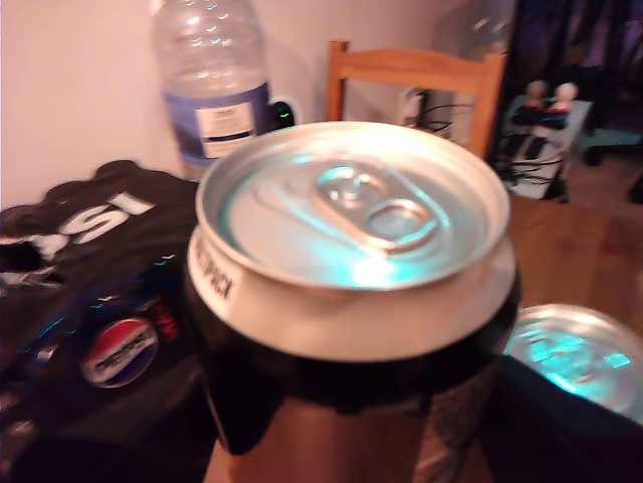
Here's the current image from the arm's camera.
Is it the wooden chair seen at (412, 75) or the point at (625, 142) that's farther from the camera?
the point at (625, 142)
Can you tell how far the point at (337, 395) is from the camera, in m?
0.063 meters
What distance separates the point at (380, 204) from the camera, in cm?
7.5 centimeters
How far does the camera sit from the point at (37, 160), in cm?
54.0 centimeters
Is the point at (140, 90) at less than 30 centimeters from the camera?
no
